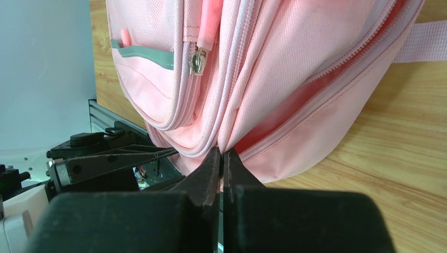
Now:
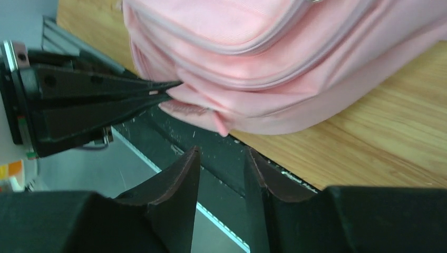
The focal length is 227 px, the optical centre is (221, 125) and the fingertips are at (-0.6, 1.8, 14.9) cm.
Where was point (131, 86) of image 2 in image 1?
[141, 158]
